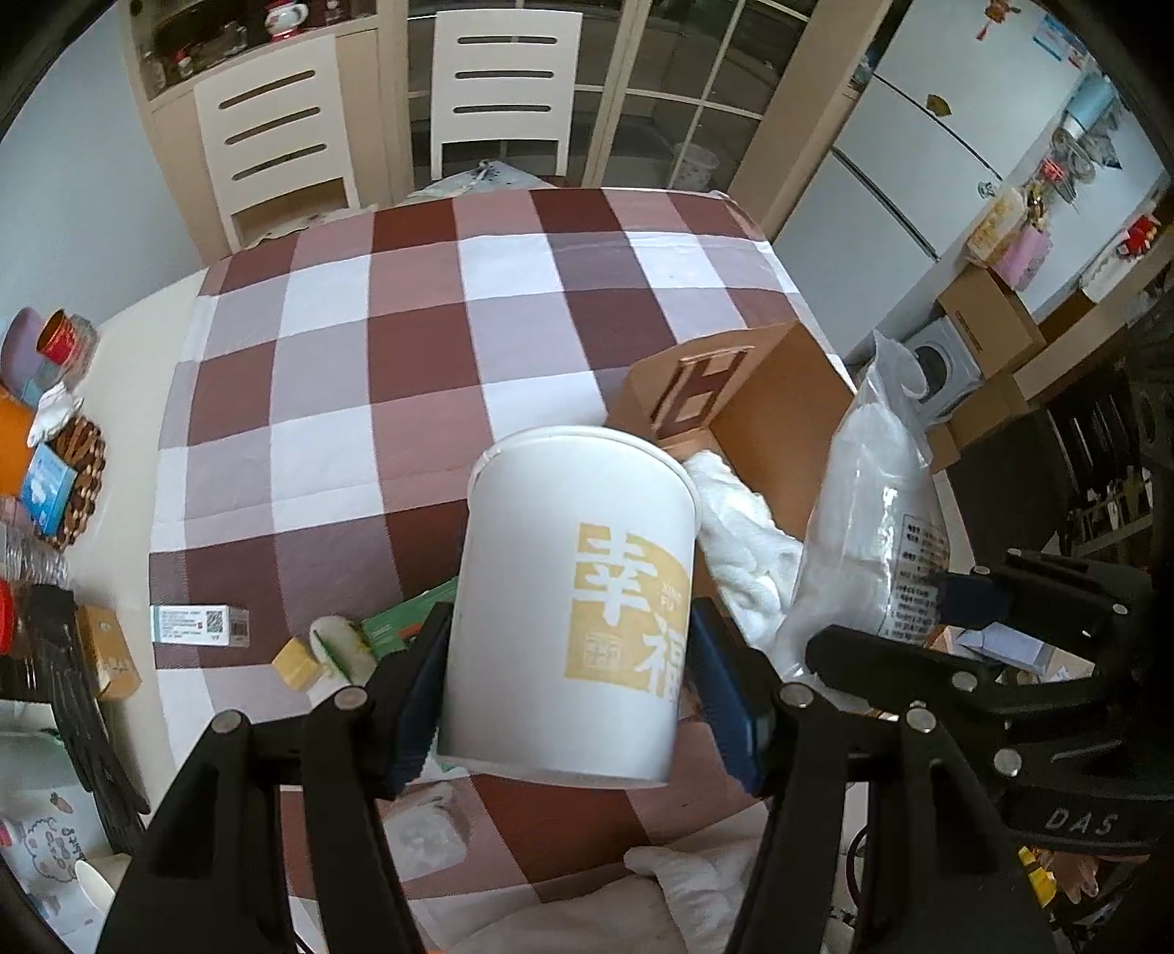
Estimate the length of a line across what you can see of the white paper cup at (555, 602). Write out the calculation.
True span ≈ 5.3 cm
Endpoints: (458, 591), (688, 619)
Span in the image = sqrt((688 - 458)^2 + (619 - 591)^2) = 232 px
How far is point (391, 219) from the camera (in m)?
0.47
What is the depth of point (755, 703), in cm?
7.4
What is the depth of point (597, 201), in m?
0.54
